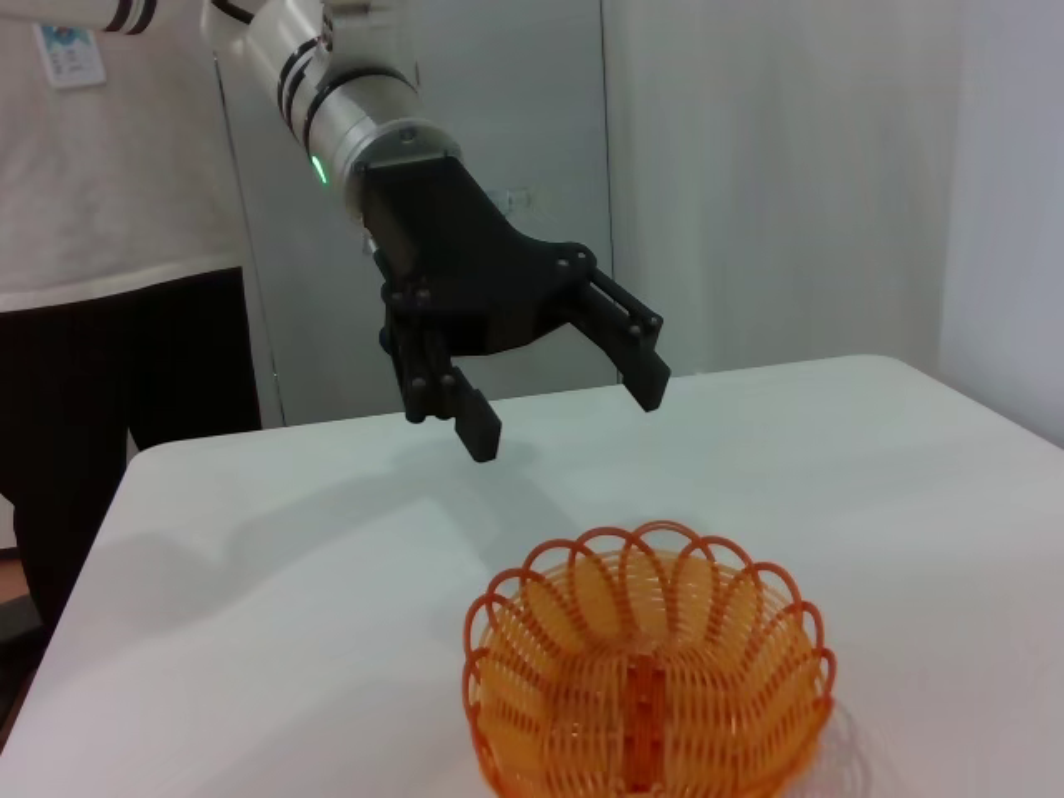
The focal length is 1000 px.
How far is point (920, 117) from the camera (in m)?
0.814
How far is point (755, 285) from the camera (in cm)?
117.9
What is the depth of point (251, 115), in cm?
159.4
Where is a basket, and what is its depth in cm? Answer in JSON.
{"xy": [634, 672], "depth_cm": 44.9}
